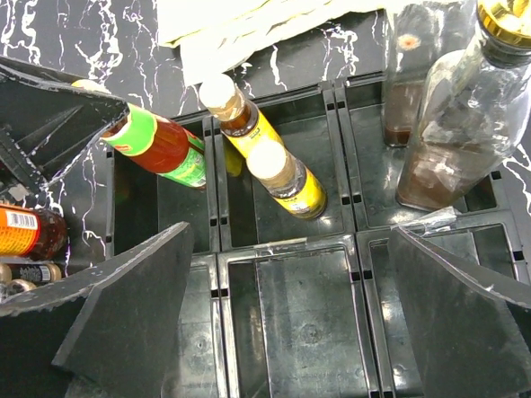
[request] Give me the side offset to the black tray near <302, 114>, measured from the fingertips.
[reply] right 1.5 centimeters
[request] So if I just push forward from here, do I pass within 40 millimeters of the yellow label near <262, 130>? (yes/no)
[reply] no
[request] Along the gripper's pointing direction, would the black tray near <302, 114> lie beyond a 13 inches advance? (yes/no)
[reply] no
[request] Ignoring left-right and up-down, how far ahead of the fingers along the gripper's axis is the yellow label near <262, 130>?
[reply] 16.8 centimeters
